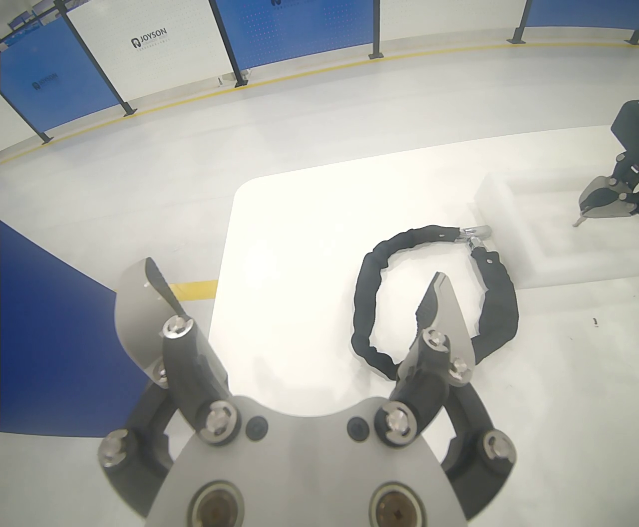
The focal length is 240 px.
please estimate depth for the spot at pixel x=64, y=170
Use cm. Tell me briefly.

218.0 centimetres, roughly.

I'd like to know which is nearer the camera: the spot at pixel x=133, y=378 or the spot at pixel x=358, y=94. Tell me briefly.

Pretty sure it's the spot at pixel x=133, y=378.

Who is nearer to the camera, the spot at pixel x=444, y=224 or the spot at pixel x=557, y=363? Tell me briefly.

The spot at pixel x=557, y=363 is nearer.

Distance from camera: which is greater, the spot at pixel x=394, y=162 or the spot at pixel x=388, y=83? Tell me briefly.

Probably the spot at pixel x=388, y=83.

